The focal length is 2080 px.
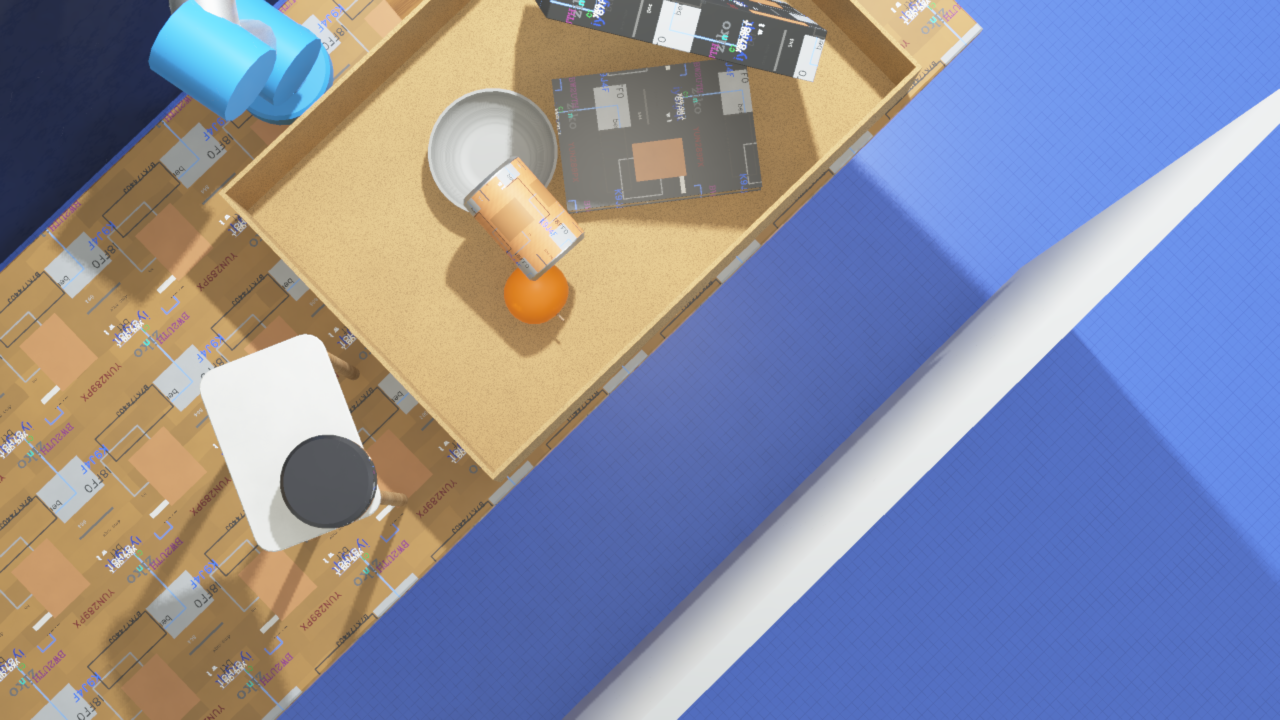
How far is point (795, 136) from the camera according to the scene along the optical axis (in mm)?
2210

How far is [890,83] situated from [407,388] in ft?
2.008

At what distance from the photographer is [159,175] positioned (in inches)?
87.02

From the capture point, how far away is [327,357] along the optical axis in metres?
1.915

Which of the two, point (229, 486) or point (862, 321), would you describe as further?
point (862, 321)

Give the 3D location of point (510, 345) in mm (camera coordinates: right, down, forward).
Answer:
(-137, -15, 2192)

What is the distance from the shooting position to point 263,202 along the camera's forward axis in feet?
7.233

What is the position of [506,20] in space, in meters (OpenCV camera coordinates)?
(-0.143, -0.363, 2.220)

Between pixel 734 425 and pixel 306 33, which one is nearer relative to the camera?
pixel 306 33

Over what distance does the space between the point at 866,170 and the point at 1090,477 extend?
0.539m

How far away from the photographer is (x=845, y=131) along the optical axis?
2.210 m

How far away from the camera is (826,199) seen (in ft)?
9.733

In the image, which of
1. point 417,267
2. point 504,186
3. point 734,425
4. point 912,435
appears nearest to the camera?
point 912,435

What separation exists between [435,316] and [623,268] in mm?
205

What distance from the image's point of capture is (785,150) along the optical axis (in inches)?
86.96

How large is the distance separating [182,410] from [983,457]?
1.226 metres

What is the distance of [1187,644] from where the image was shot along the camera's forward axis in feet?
9.563
